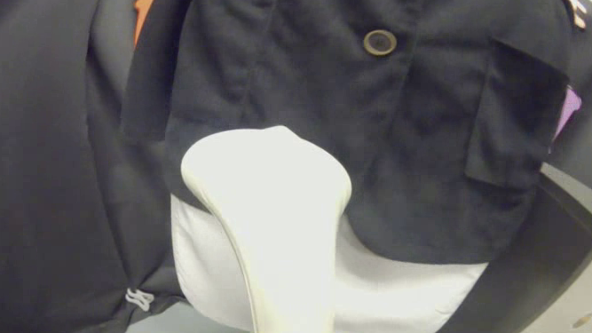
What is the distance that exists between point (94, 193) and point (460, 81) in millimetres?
1006

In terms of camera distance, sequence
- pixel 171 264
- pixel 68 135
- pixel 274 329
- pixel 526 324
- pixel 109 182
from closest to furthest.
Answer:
pixel 274 329
pixel 526 324
pixel 68 135
pixel 109 182
pixel 171 264

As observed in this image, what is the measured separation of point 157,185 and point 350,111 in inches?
37.85

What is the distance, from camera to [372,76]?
0.205 meters

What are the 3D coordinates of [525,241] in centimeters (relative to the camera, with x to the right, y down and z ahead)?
(22.9, 6.7, 21.4)

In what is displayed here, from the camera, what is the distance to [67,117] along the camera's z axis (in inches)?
25.35

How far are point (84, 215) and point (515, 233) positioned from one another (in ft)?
3.510

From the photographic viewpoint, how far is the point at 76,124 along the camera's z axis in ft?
2.246

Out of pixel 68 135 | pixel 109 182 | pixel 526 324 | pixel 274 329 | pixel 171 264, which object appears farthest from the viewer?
pixel 171 264

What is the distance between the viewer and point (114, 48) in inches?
25.74

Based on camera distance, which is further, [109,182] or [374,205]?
[109,182]

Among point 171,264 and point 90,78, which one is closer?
point 90,78

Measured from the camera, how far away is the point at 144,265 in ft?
3.426

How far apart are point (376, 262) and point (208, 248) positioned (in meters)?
0.168

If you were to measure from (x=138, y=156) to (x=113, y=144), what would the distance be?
0.379 ft

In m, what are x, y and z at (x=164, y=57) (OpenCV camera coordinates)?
(-0.125, -0.132, 0.249)

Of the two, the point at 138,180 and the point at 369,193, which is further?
the point at 138,180

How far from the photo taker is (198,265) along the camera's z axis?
0.285 m

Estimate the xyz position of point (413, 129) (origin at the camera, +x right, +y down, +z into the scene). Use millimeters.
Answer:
(90, -38, 216)

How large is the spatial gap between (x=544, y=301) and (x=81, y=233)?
3.695 feet

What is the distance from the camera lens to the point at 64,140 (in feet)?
2.148

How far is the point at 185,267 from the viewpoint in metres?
0.294

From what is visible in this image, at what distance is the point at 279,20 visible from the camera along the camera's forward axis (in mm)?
204
